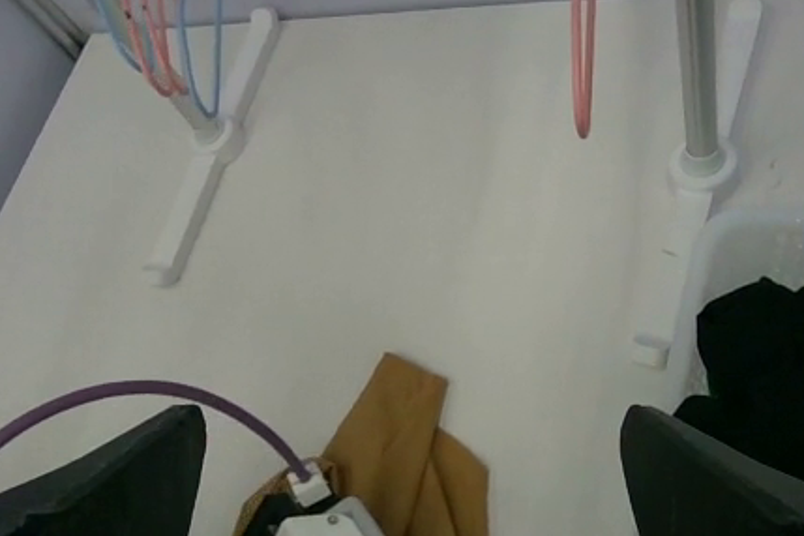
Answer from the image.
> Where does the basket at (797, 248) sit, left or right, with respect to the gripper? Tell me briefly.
My answer: right.
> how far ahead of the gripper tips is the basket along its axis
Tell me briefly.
The basket: 27.9 centimeters.
